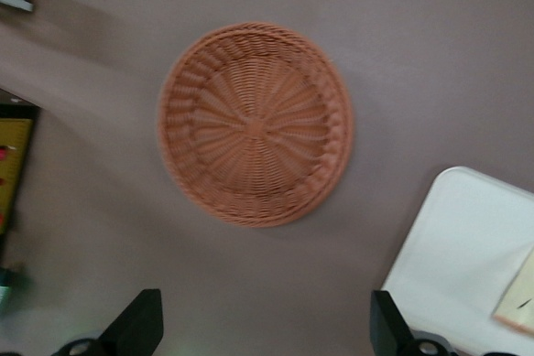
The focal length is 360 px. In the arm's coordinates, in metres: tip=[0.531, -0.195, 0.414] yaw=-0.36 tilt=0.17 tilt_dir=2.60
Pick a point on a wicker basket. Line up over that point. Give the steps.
Wicker basket: at (255, 115)
Going straight down, the gripper lands at: (327, 183)
Error right in the image ≈ -0.113 m
Error up in the image ≈ 0.099 m
Image right, in the arm's axes = (cos(yaw), sin(yaw)) = (cos(-0.36), sin(-0.36)) = (0.936, -0.352)
Image up, in the arm's axes = (-sin(yaw), cos(yaw)) = (0.352, 0.936)
Move = error right × image right + error up × image up = -0.113 × (0.936, -0.352) + 0.099 × (0.352, 0.936) = (-0.071, 0.132) m
Goal = tip + move = (0.531, -0.195) + (-0.071, 0.132) = (0.460, -0.063) m
Length of the move = √((-0.071)² + 0.132²) = 0.150 m
Lined up before the move (within 0.02 m)? 0.150 ≥ 0.02, so no
